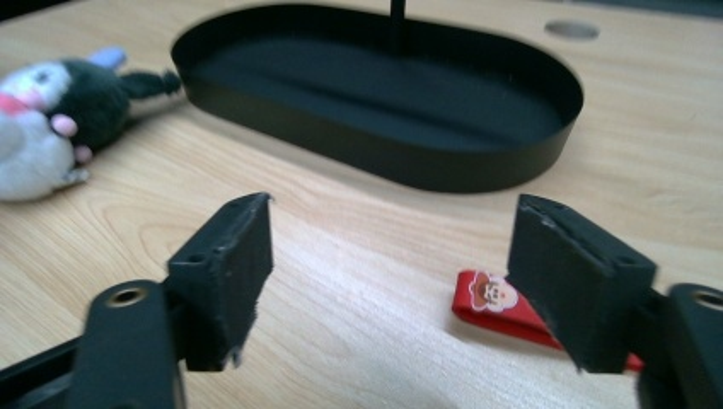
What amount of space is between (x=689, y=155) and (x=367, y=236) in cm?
20.1

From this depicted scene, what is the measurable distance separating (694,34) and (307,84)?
1.190 feet

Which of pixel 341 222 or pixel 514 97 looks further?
pixel 514 97

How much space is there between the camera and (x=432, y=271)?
0.540ft

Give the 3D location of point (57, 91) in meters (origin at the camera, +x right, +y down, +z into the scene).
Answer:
(-0.165, -0.061, 0.200)

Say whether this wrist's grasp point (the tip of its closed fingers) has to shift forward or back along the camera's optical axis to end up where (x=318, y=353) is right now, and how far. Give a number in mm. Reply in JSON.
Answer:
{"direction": "forward", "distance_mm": 28}

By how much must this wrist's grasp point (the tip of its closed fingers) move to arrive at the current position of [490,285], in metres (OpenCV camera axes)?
(0.041, 0.025, 0.030)

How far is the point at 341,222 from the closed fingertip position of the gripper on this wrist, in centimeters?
7.7

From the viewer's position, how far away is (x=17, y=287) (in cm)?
16.4

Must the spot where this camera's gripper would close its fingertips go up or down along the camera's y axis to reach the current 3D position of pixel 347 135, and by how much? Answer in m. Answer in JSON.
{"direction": "up", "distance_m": 0.044}

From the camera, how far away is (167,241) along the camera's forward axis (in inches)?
7.12

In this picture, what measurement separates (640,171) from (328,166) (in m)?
0.18

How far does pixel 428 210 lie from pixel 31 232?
0.666 ft

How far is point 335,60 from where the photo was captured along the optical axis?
0.31 metres

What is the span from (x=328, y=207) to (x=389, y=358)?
0.277 ft

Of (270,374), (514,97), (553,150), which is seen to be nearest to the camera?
(270,374)

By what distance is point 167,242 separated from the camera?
7.10 inches

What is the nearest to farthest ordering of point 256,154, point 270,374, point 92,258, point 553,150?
point 270,374 < point 92,258 < point 553,150 < point 256,154

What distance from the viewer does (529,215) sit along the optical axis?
8.8cm

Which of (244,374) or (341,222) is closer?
(244,374)

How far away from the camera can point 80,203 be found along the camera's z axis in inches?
7.94

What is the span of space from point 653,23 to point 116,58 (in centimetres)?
47.4

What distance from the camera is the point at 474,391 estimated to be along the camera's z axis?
12.9 cm

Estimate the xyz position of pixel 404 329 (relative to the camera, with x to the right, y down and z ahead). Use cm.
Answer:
(1.7, 5.0, 14.6)

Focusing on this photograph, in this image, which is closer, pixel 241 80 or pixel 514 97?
pixel 514 97

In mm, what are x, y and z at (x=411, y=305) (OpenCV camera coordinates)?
(21, 42, 153)

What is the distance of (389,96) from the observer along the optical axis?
26.8 centimetres
